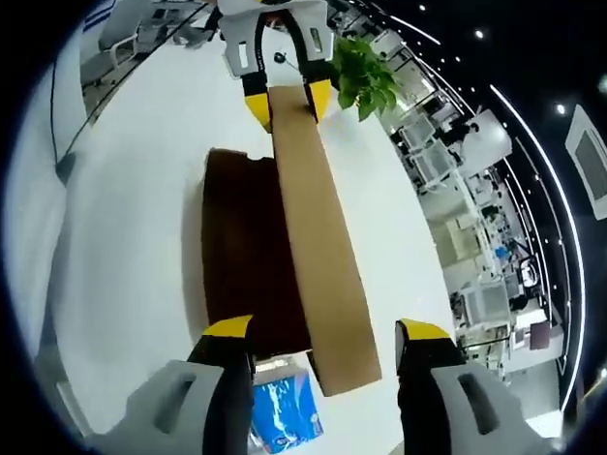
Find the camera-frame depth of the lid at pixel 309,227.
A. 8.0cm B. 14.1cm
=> B.
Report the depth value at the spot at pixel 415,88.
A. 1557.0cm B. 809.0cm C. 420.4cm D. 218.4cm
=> C.
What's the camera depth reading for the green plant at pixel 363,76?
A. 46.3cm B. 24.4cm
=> A.
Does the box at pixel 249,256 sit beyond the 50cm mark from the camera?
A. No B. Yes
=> A.
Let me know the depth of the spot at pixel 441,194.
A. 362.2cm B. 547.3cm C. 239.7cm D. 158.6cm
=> C.
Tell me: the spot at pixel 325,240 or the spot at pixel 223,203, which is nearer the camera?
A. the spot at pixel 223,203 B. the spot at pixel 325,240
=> B.
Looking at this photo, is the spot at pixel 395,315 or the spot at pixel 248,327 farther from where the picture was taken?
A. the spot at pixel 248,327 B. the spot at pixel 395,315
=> B.
